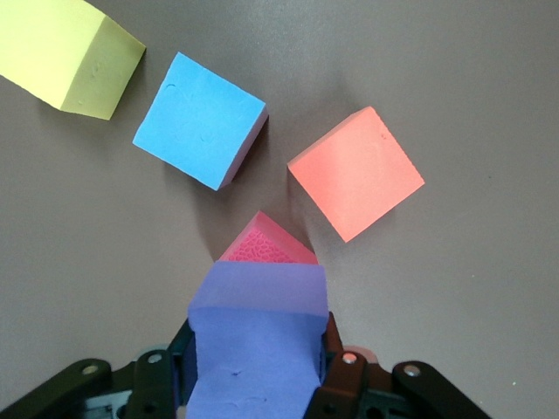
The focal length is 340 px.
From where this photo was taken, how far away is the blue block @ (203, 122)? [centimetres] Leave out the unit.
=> 20.2
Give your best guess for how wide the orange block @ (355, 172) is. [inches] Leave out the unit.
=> 2.4
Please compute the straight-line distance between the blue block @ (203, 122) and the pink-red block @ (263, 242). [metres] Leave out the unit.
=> 0.081
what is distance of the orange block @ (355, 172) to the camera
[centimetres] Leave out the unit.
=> 20.7
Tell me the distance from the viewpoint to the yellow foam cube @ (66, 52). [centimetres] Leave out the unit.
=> 19.4
